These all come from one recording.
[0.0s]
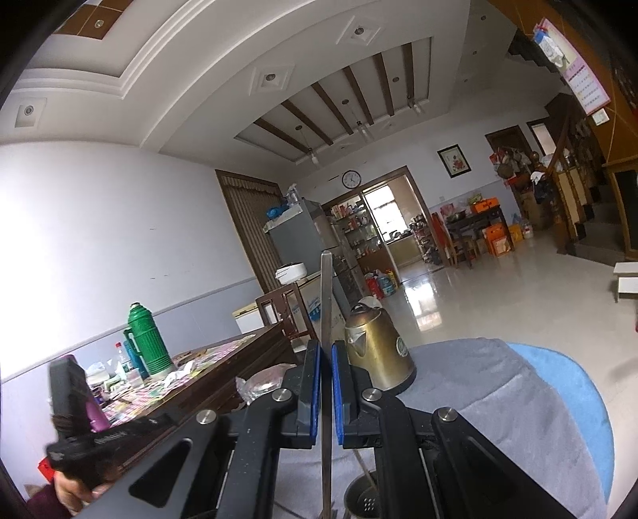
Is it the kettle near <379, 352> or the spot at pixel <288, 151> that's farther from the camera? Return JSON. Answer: {"answer": "spot at pixel <288, 151>"}
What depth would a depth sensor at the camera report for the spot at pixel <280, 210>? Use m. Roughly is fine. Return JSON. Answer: {"answer_m": 3.1}
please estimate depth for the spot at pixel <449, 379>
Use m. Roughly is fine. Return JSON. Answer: {"answer_m": 0.5}
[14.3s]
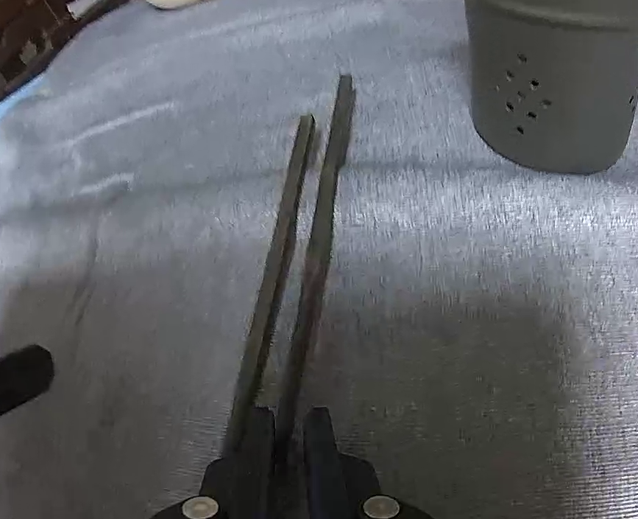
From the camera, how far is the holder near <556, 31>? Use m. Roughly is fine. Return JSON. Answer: {"answer_m": 0.1}
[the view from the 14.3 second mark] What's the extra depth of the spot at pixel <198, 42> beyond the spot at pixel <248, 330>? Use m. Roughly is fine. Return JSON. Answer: {"answer_m": 0.2}
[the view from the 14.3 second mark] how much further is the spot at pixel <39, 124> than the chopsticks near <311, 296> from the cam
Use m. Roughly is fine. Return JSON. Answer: {"answer_m": 0.2}
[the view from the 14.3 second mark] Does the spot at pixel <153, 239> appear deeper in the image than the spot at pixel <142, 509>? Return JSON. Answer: {"answer": true}
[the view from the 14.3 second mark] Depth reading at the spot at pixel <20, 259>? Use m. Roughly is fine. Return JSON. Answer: {"answer_m": 0.2}
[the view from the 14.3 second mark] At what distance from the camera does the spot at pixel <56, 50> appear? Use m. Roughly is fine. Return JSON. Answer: {"answer_m": 0.5}
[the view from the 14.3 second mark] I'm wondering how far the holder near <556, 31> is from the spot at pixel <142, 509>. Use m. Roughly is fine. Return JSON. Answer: {"answer_m": 0.2}
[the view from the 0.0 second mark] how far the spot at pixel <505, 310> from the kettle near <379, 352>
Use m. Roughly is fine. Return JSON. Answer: {"answer_m": 1.8}
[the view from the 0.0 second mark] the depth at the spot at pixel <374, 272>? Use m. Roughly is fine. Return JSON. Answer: {"answer_m": 4.4}
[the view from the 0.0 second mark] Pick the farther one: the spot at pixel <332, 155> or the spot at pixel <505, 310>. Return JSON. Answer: {"answer": "spot at pixel <332, 155>"}
